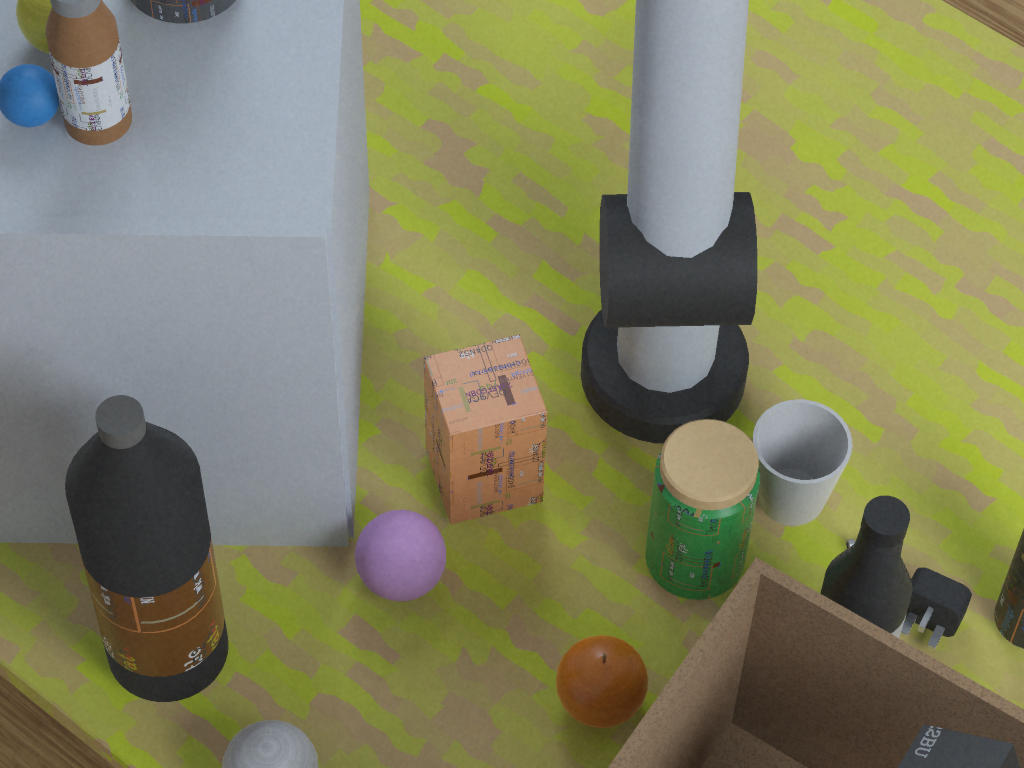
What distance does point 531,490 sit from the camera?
6.237 ft

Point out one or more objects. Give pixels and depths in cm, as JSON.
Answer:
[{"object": "cup", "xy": [799, 459], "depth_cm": 192.6}, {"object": "bottle", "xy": [148, 554], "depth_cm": 164.9}]

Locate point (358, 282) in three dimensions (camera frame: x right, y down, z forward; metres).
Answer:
(-0.116, -0.077, 1.923)

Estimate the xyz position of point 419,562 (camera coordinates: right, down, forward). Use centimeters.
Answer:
(-6.6, 12.8, 182.5)

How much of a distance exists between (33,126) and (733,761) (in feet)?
2.16

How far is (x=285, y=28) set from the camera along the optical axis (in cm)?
167.1

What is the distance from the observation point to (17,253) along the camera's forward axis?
159.3 centimetres

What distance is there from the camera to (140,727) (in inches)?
71.35

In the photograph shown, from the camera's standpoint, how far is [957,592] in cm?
183.5

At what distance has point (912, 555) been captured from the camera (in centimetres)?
190.0

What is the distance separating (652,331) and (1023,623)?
340 mm

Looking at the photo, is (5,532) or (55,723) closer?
(5,532)

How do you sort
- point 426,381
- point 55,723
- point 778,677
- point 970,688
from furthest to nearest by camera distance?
point 55,723 → point 426,381 → point 778,677 → point 970,688

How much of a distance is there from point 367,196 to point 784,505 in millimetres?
432

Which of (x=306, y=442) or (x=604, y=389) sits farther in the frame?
(x=604, y=389)

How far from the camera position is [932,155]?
2.11m

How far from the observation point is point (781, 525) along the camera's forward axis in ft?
6.27

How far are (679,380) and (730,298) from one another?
0.12 m
